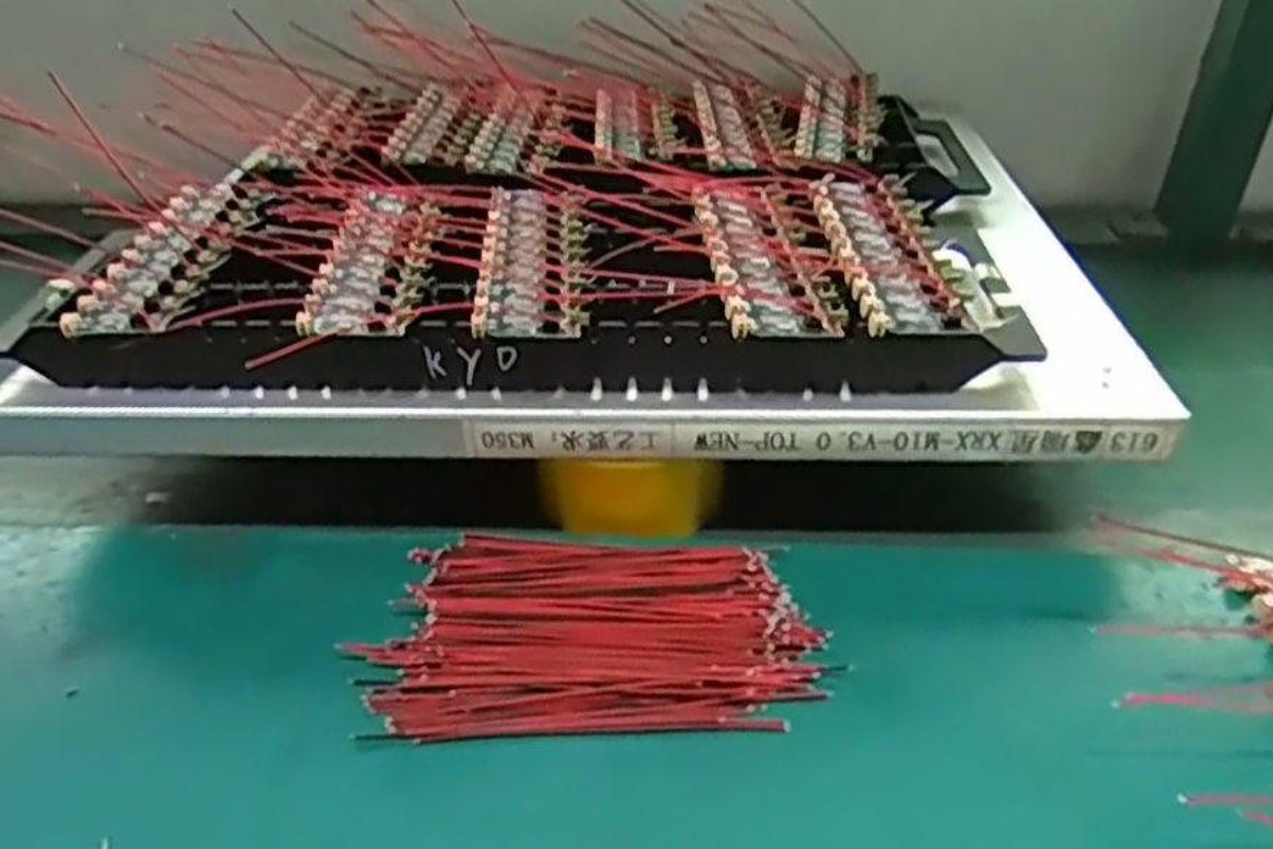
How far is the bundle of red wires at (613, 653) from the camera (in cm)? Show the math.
Opposite edges: (340, 650), (824, 631)
True size ≈ 19.0 cm
Size in pixels = √((824 − 340)² + (650 − 631)²) = 484 px
Focal length ≈ 990 px
Depth = focal length × true size ÷ size in pixels = 990 × 19.0 ÷ 484 = 38.9 cm
